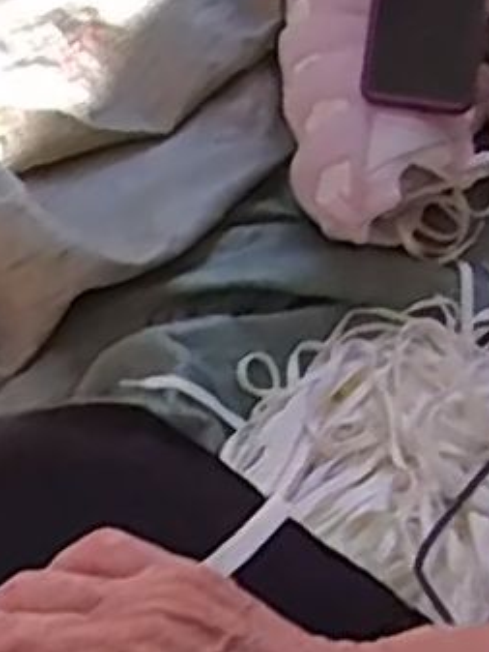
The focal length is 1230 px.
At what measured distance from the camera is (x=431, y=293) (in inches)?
36.22

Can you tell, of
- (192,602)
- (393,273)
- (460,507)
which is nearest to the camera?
(192,602)

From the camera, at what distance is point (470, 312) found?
92.5cm

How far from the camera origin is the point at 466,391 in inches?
34.15

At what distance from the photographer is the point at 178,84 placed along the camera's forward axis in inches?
38.02

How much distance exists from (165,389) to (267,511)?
0.40m

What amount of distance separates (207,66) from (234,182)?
104 millimetres

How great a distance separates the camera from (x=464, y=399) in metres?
0.86

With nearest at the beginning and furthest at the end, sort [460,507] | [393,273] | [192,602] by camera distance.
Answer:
1. [192,602]
2. [460,507]
3. [393,273]

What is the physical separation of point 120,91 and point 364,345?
0.29 m

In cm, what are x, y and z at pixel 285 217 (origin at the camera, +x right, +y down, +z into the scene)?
(3.1, -8.2, 93.2)

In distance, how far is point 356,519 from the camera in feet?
2.56

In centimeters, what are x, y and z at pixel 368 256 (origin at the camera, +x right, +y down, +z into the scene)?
(9.3, -5.3, 92.8)

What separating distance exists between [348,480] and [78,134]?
34.0cm

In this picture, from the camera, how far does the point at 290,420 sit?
0.84 meters

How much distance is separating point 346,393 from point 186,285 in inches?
5.48

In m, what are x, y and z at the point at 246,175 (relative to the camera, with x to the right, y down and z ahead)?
(0.001, -0.115, 0.931)

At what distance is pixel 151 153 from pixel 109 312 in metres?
0.17

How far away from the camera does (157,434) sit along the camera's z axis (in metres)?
0.42

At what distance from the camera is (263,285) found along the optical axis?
35.52 inches

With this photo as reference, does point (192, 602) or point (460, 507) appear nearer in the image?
point (192, 602)

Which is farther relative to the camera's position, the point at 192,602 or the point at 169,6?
the point at 169,6

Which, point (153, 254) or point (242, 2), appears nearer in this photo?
point (153, 254)
